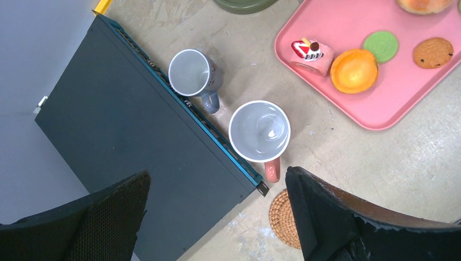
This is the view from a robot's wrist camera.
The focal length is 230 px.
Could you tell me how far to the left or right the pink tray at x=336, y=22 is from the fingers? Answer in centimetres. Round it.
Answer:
right: 17 cm
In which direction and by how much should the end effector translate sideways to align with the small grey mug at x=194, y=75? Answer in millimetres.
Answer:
left: 52 mm
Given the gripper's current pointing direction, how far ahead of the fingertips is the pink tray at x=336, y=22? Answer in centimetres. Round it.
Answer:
28 cm
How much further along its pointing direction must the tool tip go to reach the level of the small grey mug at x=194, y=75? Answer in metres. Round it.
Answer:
0.22 m
